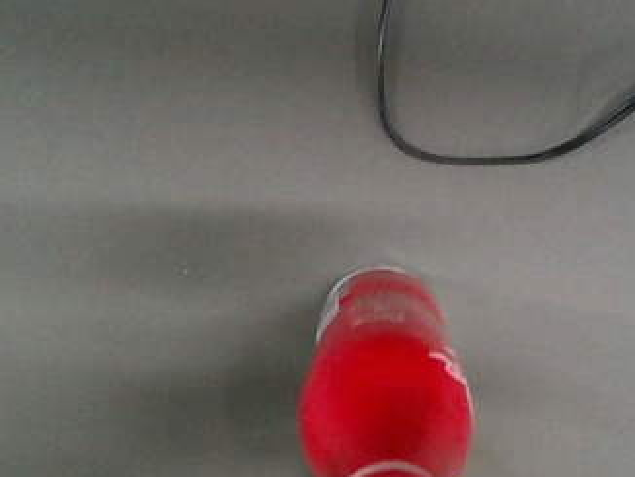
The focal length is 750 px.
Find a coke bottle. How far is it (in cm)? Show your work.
Position in the image: (386, 402)
Opposite edges: (304, 446), (468, 446)
Span in pixels = 468 - 304 = 164 px
Physical span ≈ 4.4 cm
Distance = focal length * physical span / span in pixels = 750 * 4.4 / 164 = 20.1 cm
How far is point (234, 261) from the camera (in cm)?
32.0
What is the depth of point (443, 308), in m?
0.33
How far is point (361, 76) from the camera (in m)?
0.31
